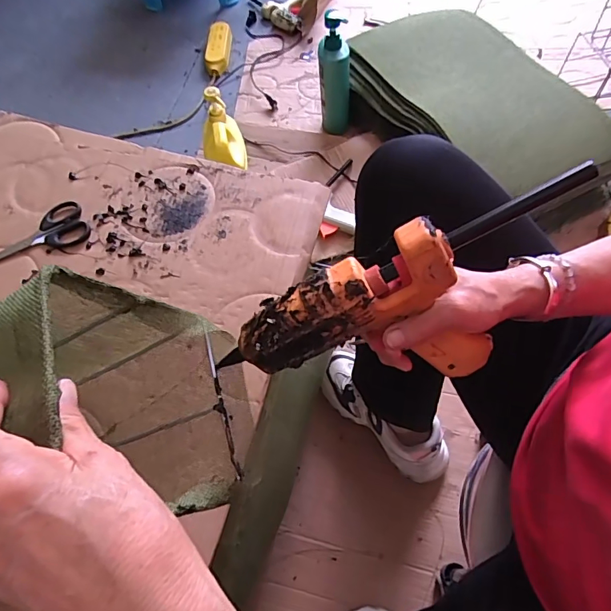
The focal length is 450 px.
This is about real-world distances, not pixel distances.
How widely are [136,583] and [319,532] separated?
58.4cm

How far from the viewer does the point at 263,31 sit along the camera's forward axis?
4.251ft

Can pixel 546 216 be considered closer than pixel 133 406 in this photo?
No

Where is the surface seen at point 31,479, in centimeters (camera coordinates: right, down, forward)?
(-10.0, 6.4, 16.7)

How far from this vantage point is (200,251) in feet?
1.745

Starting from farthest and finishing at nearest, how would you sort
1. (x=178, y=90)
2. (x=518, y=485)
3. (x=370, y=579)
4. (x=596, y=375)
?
(x=178, y=90), (x=370, y=579), (x=518, y=485), (x=596, y=375)

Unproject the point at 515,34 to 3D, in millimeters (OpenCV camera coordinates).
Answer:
(580, -745, 1236)

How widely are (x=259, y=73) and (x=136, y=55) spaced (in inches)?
14.75

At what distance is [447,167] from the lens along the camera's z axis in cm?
44.7

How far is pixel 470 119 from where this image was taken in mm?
858

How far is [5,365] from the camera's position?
0.774ft

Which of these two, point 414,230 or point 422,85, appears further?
point 422,85

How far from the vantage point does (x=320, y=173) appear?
3.276ft

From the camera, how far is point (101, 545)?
0.555 ft

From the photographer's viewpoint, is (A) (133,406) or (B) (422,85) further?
(B) (422,85)

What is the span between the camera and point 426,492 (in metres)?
0.707

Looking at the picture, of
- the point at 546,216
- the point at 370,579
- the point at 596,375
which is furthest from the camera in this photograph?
the point at 546,216

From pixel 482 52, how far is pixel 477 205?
2.424 feet

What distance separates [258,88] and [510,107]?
61.9 cm

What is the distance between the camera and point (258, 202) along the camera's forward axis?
1.826 ft

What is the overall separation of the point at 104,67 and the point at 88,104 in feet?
0.364

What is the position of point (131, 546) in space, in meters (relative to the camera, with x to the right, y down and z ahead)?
(-0.067, 0.092, 0.173)

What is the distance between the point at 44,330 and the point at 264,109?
3.395 ft
